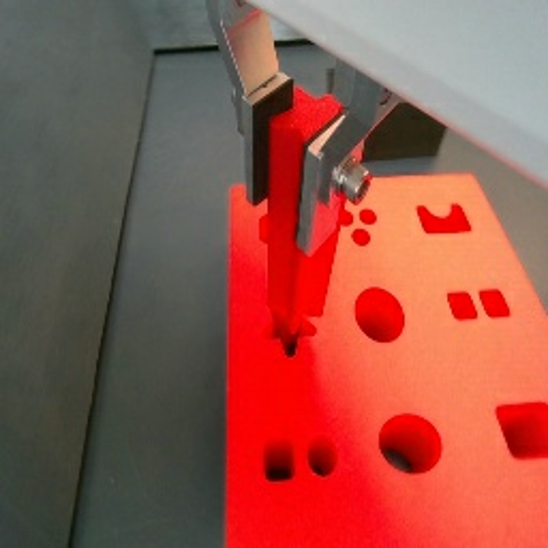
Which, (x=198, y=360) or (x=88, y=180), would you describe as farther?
(x=88, y=180)

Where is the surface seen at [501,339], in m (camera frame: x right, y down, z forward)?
(0.162, 0.033, 0.230)

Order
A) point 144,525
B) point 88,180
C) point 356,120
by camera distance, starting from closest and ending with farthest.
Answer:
point 356,120
point 144,525
point 88,180

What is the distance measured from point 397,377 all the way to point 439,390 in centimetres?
2.7

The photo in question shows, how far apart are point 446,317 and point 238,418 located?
155 mm

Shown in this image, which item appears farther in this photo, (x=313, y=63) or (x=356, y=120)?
(x=313, y=63)

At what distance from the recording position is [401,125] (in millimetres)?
377

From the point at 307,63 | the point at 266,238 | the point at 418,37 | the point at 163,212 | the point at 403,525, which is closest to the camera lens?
the point at 418,37

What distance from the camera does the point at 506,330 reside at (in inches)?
9.19

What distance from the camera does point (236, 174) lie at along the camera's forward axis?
38.9cm

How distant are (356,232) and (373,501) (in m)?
0.156

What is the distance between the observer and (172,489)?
9.14 inches

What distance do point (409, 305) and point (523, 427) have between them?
90 mm

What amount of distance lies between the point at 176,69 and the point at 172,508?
0.455 metres

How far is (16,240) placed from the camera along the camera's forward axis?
250 mm

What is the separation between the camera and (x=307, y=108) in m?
0.134

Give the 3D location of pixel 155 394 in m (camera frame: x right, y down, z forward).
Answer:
(-0.089, 0.070, 0.264)

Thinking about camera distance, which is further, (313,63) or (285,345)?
(313,63)

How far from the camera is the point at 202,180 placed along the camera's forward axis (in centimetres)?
38.4

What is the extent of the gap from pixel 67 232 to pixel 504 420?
349 millimetres

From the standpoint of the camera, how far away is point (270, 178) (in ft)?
0.467

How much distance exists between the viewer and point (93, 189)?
1.075 feet

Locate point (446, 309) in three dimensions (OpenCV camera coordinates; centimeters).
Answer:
(13.0, 1.8, 24.2)
